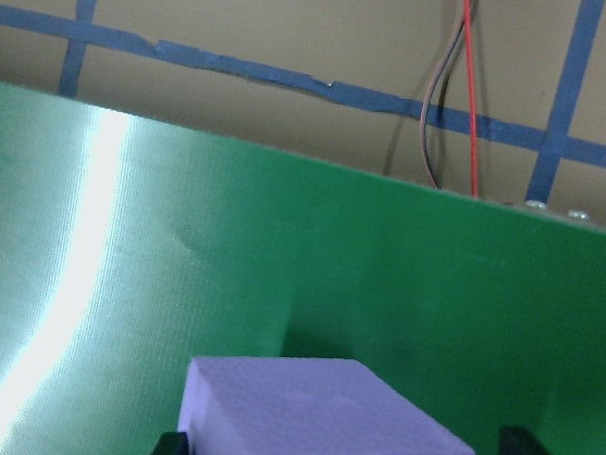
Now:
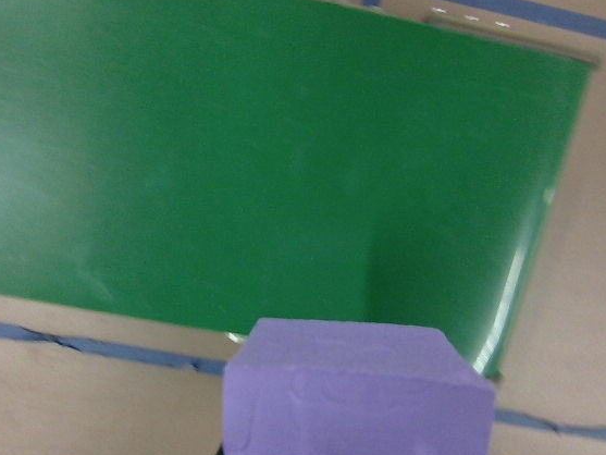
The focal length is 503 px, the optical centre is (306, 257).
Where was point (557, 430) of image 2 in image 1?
out of view
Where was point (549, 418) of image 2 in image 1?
out of view
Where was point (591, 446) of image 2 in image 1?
out of view
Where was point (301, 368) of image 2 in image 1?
moved
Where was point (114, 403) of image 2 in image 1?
out of view
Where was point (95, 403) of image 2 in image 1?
out of view
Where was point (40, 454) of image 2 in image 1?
out of view
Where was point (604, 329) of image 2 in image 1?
out of view
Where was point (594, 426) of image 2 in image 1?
out of view
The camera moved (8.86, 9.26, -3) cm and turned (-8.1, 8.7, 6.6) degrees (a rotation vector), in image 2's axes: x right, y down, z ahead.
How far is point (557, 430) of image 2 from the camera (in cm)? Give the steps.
Match in image 1: out of view, so can't triangulate
Depth by eye ≈ 33.8 cm
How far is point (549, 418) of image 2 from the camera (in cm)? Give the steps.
Match in image 1: out of view, so can't triangulate
Depth by eye ≈ 33.8 cm
